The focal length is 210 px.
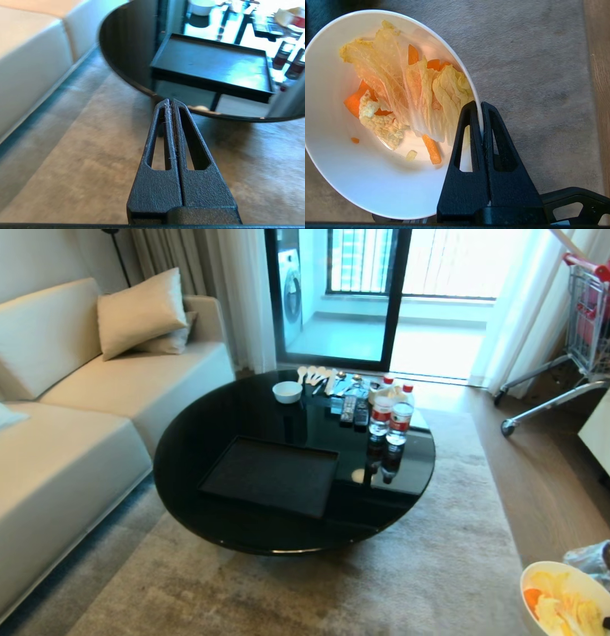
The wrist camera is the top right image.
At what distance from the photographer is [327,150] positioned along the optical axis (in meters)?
0.15

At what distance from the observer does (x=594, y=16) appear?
1.969 ft

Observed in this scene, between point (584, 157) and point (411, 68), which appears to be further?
point (584, 157)

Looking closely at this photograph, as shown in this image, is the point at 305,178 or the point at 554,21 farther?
the point at 305,178

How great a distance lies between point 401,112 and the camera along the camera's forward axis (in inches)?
5.60

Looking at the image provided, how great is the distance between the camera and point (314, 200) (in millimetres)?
1069

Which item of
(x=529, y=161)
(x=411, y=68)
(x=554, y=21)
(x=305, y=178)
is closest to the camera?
(x=411, y=68)

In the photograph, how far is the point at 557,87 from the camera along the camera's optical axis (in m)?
0.67

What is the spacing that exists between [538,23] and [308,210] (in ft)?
4.58

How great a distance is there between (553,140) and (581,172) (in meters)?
0.16

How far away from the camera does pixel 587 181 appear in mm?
725

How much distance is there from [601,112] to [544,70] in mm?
234

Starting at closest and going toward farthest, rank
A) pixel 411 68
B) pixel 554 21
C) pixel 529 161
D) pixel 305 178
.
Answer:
pixel 411 68 < pixel 554 21 < pixel 529 161 < pixel 305 178

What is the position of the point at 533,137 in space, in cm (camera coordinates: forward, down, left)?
(73.2, 8.5, -27.5)

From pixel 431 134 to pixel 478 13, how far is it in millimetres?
641

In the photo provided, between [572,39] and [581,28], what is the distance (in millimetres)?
39

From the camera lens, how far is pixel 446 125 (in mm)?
143

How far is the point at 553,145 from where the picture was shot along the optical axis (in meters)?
0.72

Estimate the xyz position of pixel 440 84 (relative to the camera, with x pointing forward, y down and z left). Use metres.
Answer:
(0.133, -0.019, 0.011)

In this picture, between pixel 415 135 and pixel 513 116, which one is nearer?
pixel 415 135

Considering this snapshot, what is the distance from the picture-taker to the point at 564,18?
62.0cm

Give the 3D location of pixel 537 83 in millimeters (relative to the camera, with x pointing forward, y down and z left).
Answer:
(684, -103, -272)

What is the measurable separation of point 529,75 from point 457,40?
0.27 m
